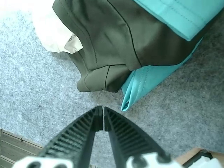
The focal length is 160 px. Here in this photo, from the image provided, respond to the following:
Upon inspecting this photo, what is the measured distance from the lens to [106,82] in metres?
0.189

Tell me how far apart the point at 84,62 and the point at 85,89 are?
0.130 ft

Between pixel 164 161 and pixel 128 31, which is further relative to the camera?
pixel 128 31

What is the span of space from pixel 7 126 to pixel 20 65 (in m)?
0.116

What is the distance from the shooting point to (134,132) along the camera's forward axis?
9.9 centimetres

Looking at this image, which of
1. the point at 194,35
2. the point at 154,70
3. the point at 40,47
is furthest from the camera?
the point at 40,47

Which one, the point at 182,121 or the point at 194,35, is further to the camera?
the point at 182,121

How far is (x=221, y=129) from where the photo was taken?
0.189 metres

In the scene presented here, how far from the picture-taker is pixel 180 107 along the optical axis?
0.199m

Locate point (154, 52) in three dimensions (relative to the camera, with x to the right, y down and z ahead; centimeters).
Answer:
(4.4, -2.8, 15.0)

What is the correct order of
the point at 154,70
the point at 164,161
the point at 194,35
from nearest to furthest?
the point at 164,161, the point at 194,35, the point at 154,70

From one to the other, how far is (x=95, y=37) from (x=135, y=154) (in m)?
0.141

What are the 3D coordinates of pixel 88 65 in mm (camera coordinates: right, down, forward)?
(-27, -22, 209)

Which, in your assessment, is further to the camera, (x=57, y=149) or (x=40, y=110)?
(x=40, y=110)

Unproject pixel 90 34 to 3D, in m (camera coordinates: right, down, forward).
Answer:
(-0.021, -0.056, 0.184)

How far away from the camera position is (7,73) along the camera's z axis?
274mm

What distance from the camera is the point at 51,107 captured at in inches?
10.20

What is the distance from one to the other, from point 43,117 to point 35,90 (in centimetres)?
4.8

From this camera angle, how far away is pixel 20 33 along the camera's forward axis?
0.256 metres

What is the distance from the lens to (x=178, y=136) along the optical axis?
202mm

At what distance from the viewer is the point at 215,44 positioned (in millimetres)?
181

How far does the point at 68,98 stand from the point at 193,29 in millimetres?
191

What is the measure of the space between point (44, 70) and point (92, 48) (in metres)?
0.102
